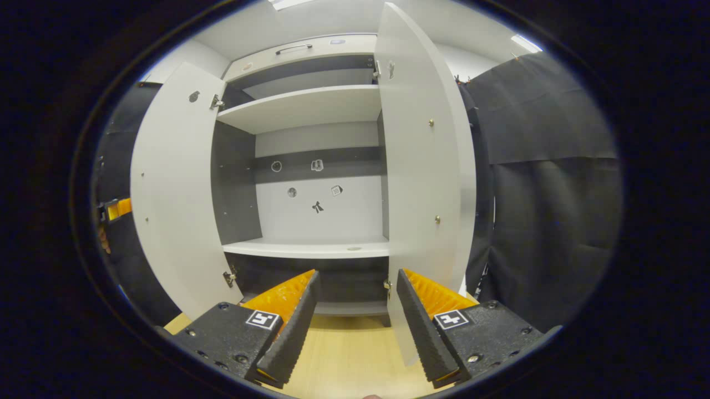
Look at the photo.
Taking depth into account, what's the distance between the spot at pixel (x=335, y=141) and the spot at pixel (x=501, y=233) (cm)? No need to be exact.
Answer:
44
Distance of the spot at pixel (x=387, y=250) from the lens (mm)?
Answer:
183
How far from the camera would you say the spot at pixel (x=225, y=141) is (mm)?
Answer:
182
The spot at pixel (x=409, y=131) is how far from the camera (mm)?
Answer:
92
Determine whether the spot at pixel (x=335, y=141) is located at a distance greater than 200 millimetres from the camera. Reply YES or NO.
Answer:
YES
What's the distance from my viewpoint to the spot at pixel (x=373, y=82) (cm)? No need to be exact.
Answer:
18
